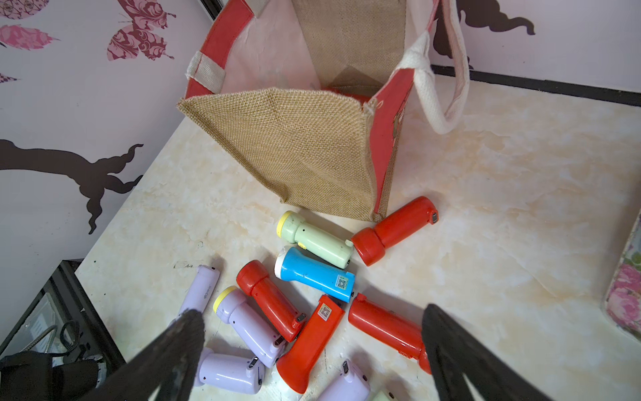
gripper needs to line up with the pale green flashlight @ (x=294, y=230). which way should it move sideways, left or right? Return JSON. Answer: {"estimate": "left"}
Would a rightward motion of the gripper carry it toward the blue flashlight @ (x=297, y=268)? Return JSON. Answer: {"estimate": false}
For the red flashlight @ (x=254, y=281) to come in line with the fixed gripper, does it have to move right? Return JSON. Answer: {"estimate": true}
gripper goes 0.4 m forward, fingertips short of the blue flashlight @ (x=297, y=268)? Return JSON. Answer: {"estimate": false}
